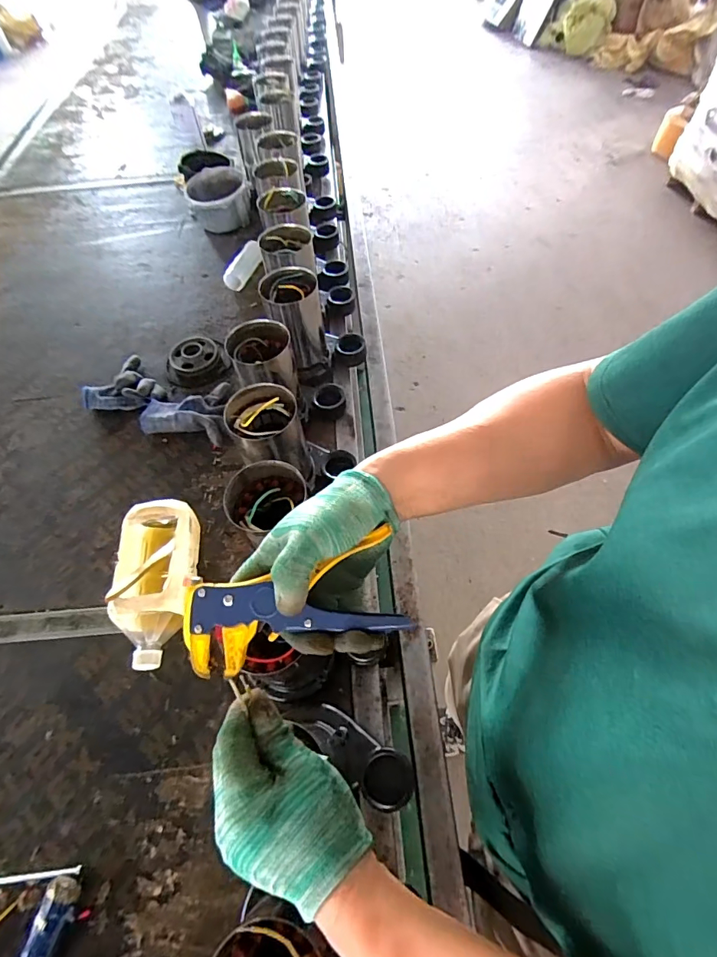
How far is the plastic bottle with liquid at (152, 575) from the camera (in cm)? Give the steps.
Endpoints: (172, 499), (133, 670)
Real size ≈ 22.7 cm
Size in pixels = √((172 - 133)² + (670 - 499)²) = 175 px
Focal length ≈ 440 px
Depth = focal length × real size / size in pixels = 440 × 22.7 / 175 = 57.1 cm
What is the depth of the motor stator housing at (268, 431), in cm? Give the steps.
Endpoints: (238, 389), (309, 480)
Real size ≈ 16.2 cm
Size in pixels = √((309 - 238)² + (480 - 389)²) = 115 px
Depth = focal length × real size / size in pixels = 440 × 16.2 / 115 = 62.0 cm
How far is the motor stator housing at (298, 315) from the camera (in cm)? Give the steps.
Endpoints: (287, 267), (304, 376)
Real size ≈ 18.7 cm
Size in pixels = √((304 - 287)² + (376 - 267)²) = 110 px
Depth = focal length × real size / size in pixels = 440 × 18.7 / 110 = 74.8 cm
